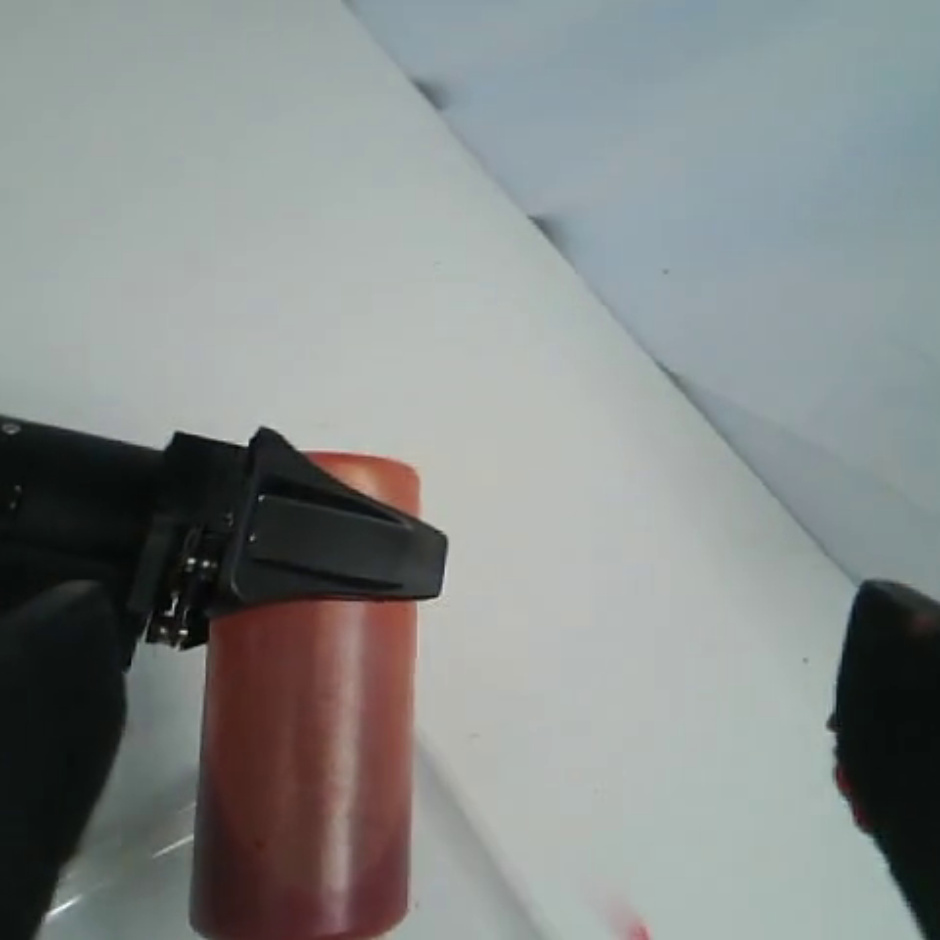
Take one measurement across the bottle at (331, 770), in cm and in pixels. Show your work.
Real span ~ 6.6 cm
Edge pixels: (200, 767), (410, 773)
Span in the image = sqrt((410 - 200)**2 + (773 - 767)**2) = 210 px
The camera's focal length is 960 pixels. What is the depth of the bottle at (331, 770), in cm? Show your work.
Depth = focal length * real span / span in the image = 960 * 6.6 / 210 = 30.2 cm
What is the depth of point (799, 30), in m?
0.57
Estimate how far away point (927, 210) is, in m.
0.54
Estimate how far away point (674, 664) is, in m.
0.56
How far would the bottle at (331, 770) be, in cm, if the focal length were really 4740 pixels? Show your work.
Depth = focal length * real span / span in the image = 4740 * 6.6 / 210 = 149.0 cm
